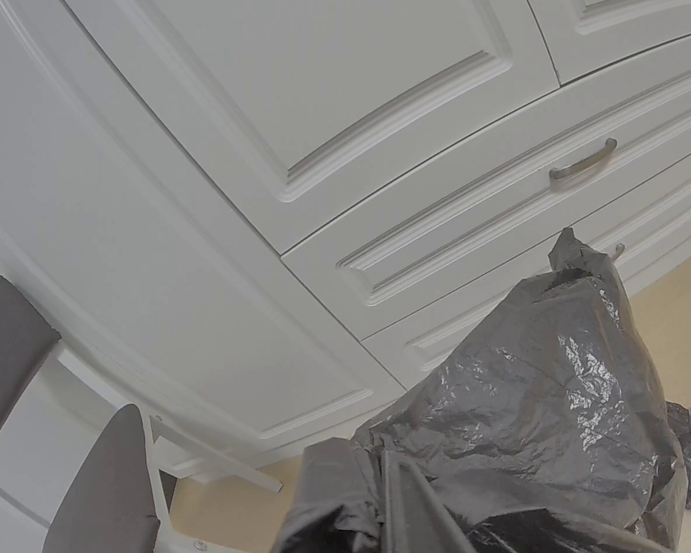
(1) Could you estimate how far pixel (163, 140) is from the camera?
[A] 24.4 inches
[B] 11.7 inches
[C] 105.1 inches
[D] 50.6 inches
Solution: B
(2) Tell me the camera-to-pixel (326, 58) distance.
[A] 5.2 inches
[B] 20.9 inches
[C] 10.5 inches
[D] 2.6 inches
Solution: C
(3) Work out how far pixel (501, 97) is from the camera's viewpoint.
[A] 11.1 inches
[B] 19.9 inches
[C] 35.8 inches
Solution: A
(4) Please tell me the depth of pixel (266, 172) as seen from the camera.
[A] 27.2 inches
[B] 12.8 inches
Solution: B
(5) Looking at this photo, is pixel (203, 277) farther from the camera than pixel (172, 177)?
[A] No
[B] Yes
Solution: B
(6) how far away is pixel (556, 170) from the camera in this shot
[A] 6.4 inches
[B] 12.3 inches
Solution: B
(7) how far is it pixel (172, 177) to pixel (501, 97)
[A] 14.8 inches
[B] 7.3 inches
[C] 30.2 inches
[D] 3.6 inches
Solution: A
